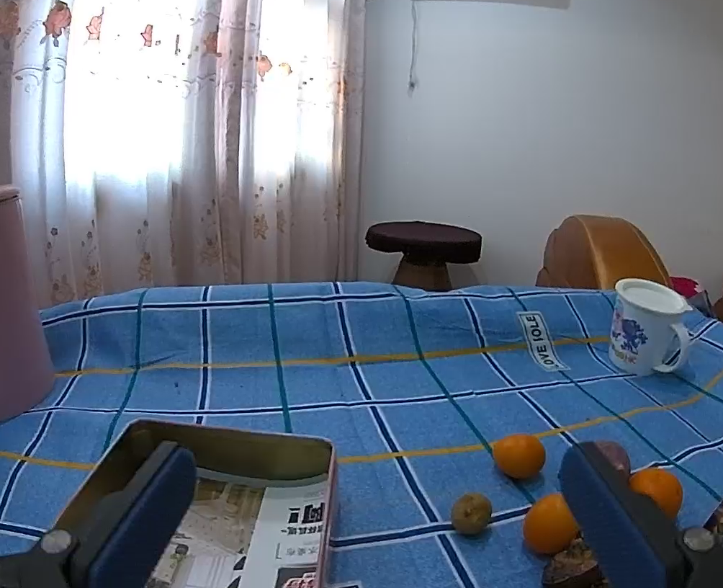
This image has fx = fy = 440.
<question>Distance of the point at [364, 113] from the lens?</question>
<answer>8.6 feet</answer>
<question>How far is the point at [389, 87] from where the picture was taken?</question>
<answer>8.3 feet</answer>
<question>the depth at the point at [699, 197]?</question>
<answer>6.7 feet</answer>
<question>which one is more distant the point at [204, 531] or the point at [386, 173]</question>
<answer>The point at [386, 173]</answer>
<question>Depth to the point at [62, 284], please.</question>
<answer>3.1 feet</answer>
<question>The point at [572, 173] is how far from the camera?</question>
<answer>7.6 feet</answer>
